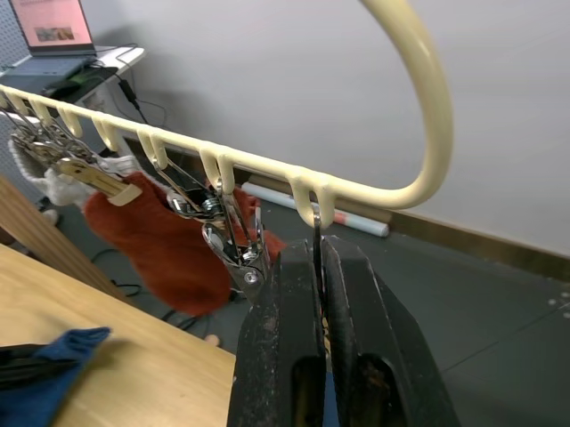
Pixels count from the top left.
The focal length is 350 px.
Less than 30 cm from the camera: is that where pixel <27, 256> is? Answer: no
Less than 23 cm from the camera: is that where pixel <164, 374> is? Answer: no
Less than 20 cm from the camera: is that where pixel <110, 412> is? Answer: no
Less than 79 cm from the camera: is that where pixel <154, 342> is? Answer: yes
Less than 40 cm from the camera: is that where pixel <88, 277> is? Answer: no
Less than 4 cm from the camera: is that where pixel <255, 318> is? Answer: no
